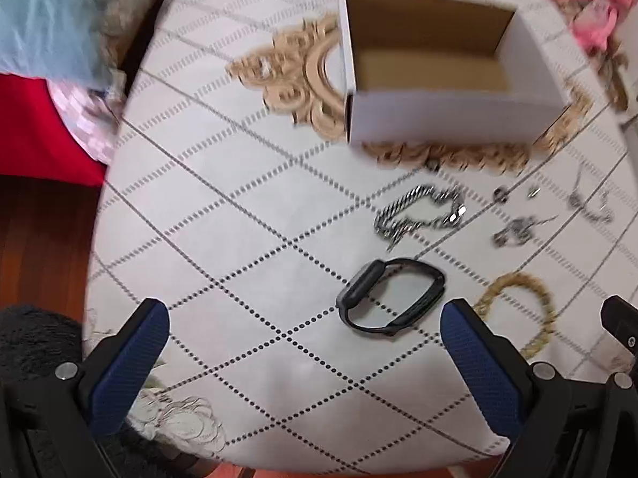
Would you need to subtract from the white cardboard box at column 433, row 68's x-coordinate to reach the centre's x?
yes
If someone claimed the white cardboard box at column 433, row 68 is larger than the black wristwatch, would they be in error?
no
